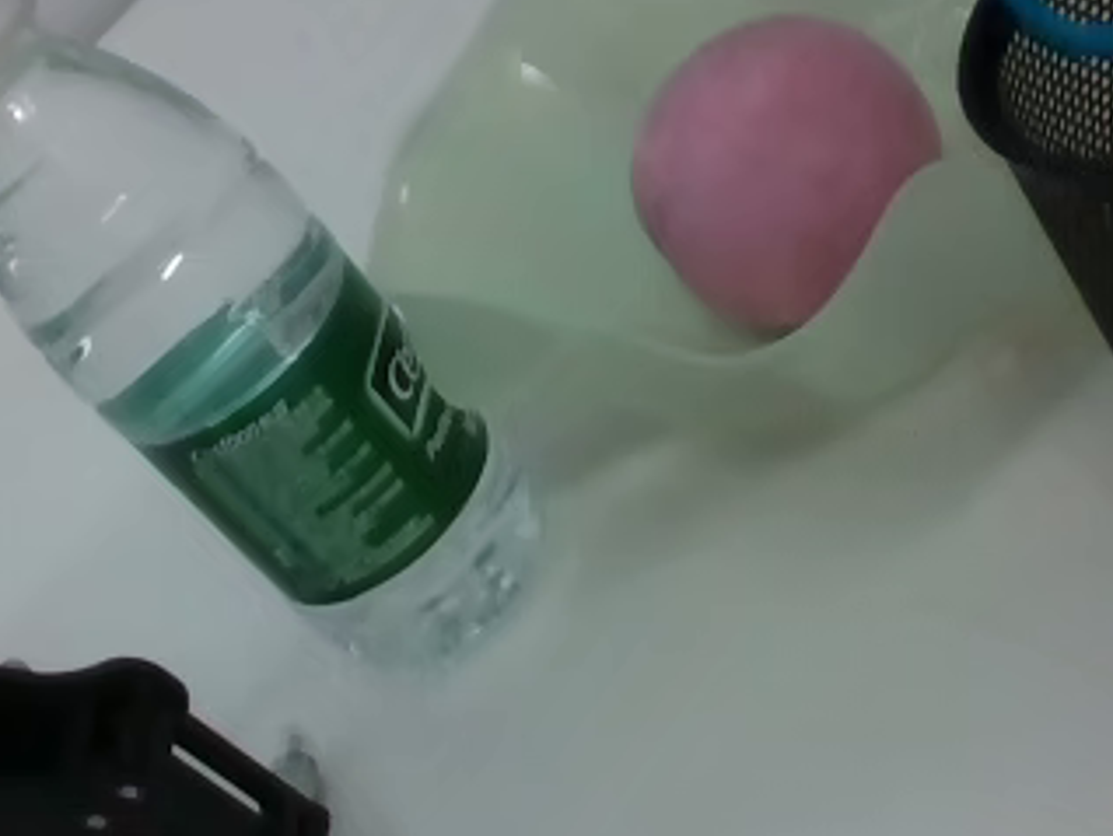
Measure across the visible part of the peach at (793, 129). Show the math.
Actual size ≈ 6.3 cm
Edge pixels: (679, 279), (867, 35)
Size in the image = √((867 - 679)² + (279 - 35)²) = 308 px
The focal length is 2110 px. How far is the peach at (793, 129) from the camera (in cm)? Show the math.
Depth = focal length · actual size / size in the image = 2110 · 6.3 / 308 = 43.2 cm
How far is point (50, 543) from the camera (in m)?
0.61
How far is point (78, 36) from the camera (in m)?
0.89
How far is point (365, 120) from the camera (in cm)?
67.7
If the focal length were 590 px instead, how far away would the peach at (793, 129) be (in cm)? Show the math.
Depth = focal length · actual size / size in the image = 590 · 6.3 / 308 = 12.1 cm
